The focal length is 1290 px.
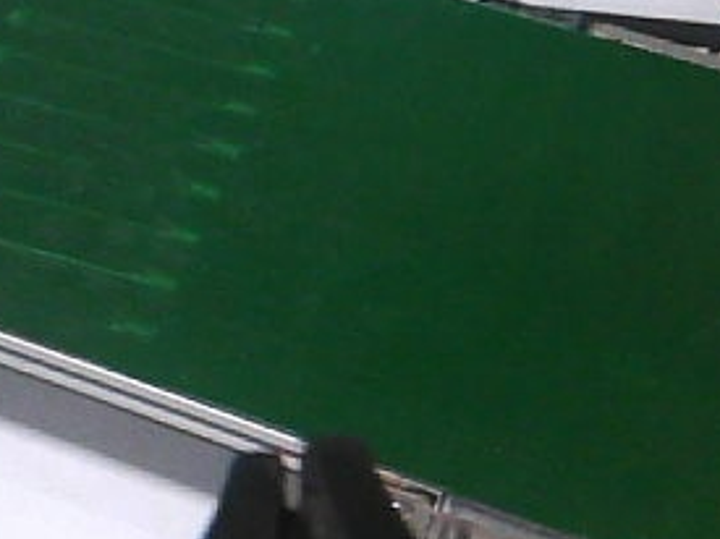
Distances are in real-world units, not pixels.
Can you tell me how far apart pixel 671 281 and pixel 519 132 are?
0.058 meters

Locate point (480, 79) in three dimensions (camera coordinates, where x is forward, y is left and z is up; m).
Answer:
(0.371, -0.035, 0.055)

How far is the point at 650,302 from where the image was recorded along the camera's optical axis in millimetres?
342

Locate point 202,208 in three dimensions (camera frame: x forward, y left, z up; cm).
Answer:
(34.6, 4.3, 1.7)

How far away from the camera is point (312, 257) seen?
1.120 ft

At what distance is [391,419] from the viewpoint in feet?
1.057

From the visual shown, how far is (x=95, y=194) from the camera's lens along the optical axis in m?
0.346

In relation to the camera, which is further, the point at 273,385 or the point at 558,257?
the point at 558,257

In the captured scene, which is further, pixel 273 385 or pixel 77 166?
pixel 77 166

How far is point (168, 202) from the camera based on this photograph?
1.137 ft

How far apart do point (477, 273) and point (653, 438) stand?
0.196 feet

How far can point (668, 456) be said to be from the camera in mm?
322

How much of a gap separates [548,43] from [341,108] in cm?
6.5

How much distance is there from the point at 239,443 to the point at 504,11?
15.2cm

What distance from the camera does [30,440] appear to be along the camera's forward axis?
38.6 centimetres

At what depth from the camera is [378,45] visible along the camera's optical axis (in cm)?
37.4

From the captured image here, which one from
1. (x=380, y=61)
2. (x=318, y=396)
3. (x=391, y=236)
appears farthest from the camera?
(x=380, y=61)

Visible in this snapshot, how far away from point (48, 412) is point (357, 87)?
0.136 meters

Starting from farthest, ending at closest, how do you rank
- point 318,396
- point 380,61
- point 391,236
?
point 380,61 → point 391,236 → point 318,396

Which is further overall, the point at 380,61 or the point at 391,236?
the point at 380,61

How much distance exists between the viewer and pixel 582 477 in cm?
31.8

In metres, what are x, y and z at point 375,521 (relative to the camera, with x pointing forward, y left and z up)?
(0.098, -0.001, -0.019)
